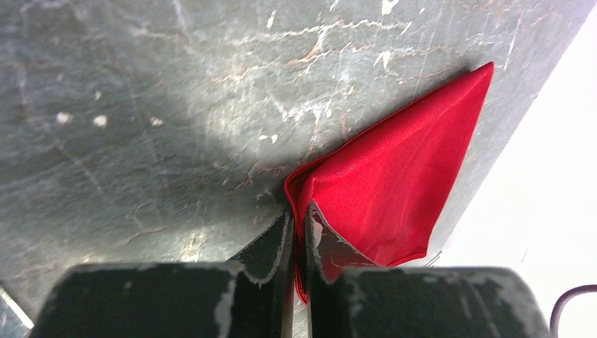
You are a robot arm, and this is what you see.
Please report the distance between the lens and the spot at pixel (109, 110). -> Its depth is about 0.075 m.
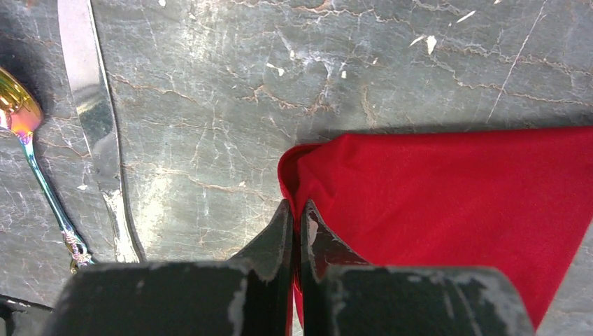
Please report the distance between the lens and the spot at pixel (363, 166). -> Its depth is about 0.167 m.
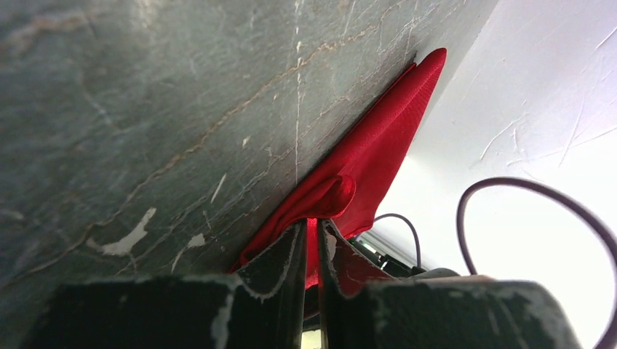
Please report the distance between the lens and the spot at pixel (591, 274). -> Its depth is about 0.638 m.
